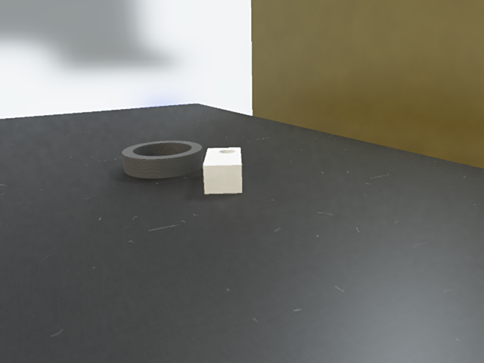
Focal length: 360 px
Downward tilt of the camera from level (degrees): 18°
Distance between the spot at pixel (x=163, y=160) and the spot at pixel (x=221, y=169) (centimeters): 9 cm
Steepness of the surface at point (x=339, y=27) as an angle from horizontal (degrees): 90°
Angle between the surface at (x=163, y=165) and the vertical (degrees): 0°
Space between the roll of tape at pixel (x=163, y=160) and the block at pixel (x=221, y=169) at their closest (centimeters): 2 cm
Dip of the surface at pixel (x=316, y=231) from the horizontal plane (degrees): 0°
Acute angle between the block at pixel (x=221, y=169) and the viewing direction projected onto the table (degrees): 1°
